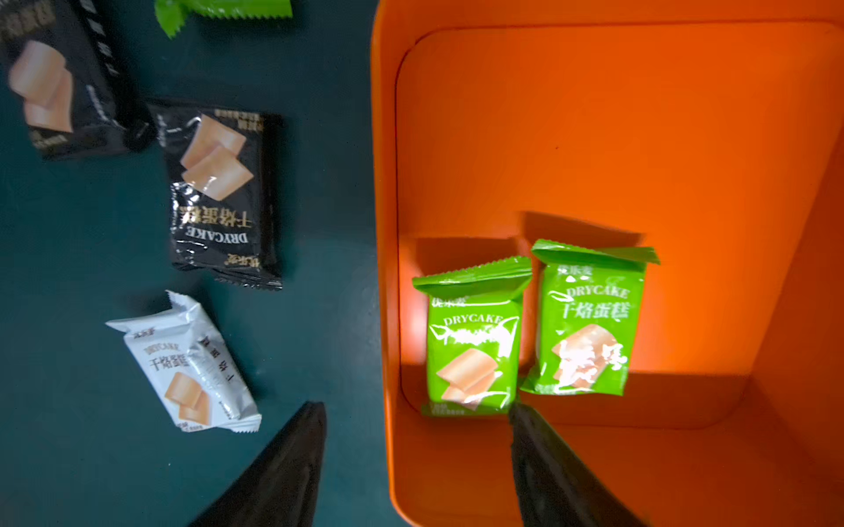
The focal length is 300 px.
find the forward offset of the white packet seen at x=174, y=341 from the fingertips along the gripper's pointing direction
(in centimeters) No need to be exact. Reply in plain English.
The axial distance from the jaws to the white packet seen at x=174, y=341 is 5 cm.
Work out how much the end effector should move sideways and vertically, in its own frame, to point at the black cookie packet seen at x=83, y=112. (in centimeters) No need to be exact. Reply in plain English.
The sideways and vertical offset from the gripper's axis to the black cookie packet seen at x=83, y=112 is 14 cm to the left and 8 cm up.
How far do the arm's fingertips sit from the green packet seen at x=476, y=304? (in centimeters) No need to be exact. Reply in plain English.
The gap between the jaw tips and the green packet seen at x=476, y=304 is about 5 cm.
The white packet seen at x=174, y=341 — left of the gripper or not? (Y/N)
Y
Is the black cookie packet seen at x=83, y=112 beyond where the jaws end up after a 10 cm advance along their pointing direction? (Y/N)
N
